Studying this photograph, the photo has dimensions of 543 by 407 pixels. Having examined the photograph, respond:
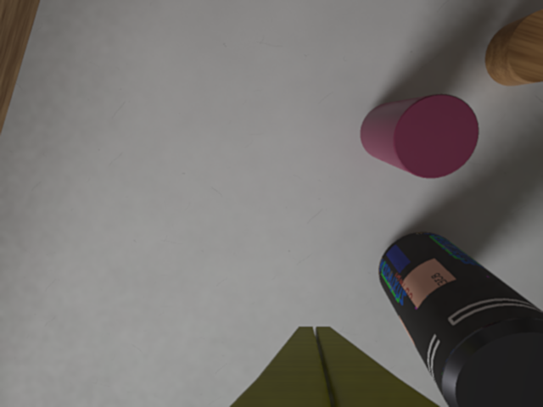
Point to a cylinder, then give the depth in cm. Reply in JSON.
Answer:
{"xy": [422, 134], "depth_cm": 16.0}

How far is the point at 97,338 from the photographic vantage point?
30.0 centimetres

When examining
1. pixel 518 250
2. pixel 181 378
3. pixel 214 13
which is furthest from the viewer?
pixel 181 378

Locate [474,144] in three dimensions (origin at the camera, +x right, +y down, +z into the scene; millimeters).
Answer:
(103, -30, 160)

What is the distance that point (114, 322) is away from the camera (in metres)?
0.29

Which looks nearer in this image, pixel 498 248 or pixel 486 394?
pixel 486 394

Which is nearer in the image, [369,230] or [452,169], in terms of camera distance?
[452,169]

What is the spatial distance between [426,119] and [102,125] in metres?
0.23

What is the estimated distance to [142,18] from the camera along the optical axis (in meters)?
0.23

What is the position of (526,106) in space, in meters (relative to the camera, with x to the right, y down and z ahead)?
(0.184, -0.070, 0.228)

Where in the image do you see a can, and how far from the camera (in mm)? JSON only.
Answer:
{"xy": [465, 323], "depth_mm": 152}

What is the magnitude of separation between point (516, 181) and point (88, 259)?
0.36 metres

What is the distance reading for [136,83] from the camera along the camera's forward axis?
23.9cm

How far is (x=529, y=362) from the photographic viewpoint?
143 millimetres

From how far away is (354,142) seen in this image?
0.790 feet

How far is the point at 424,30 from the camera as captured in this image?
21.9 cm

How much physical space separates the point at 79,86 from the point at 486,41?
298mm

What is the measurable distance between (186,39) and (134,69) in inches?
1.78

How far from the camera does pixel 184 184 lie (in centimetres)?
25.7
